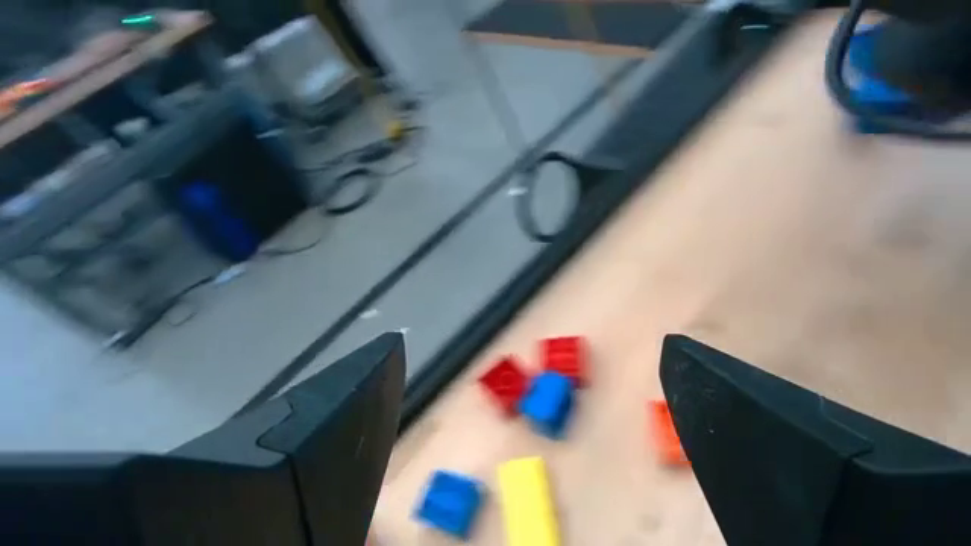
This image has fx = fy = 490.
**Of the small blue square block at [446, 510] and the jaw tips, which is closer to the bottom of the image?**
The small blue square block at [446, 510].

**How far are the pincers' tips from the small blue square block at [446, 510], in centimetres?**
22.3 cm.

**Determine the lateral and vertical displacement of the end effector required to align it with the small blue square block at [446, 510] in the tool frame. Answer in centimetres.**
Left 3.6 cm and down 17.6 cm.

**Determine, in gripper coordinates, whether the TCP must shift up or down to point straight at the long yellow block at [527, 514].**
Down.

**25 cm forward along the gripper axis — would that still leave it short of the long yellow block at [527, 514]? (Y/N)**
N

